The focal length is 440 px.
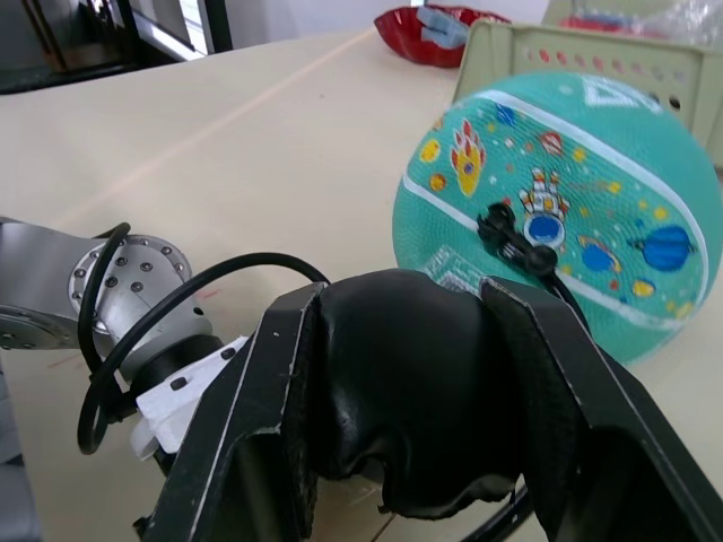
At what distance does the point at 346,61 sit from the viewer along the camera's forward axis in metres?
0.69

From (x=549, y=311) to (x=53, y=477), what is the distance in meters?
0.27

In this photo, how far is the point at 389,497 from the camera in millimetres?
68

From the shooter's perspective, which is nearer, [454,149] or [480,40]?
[454,149]

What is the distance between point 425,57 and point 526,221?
0.53 m

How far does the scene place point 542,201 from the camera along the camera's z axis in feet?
0.72

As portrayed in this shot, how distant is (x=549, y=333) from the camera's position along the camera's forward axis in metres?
0.07

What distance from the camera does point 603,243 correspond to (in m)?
0.20

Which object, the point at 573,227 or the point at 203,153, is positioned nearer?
the point at 573,227

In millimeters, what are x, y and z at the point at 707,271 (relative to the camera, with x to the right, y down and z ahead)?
(164, 2, 202)

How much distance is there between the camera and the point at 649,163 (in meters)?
0.19

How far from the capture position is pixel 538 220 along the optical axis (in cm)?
22.2

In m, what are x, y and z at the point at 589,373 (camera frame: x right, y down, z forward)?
(0.032, 0.015, 0.060)

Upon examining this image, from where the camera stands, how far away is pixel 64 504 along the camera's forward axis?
21.9 cm

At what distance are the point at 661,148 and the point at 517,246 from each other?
0.08 meters

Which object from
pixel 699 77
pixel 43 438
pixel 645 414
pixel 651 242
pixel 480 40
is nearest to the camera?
pixel 645 414

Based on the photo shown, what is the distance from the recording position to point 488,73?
1.659 feet

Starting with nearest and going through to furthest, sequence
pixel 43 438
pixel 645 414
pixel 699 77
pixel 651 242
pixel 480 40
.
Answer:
pixel 645 414 → pixel 651 242 → pixel 43 438 → pixel 699 77 → pixel 480 40

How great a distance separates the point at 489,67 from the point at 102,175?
43.7 centimetres

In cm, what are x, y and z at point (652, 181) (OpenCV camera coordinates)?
(12.8, -3.7, 18.9)

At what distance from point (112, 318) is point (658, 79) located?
0.49 meters

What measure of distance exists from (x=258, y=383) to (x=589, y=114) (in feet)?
0.67

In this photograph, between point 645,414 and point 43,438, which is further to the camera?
point 43,438
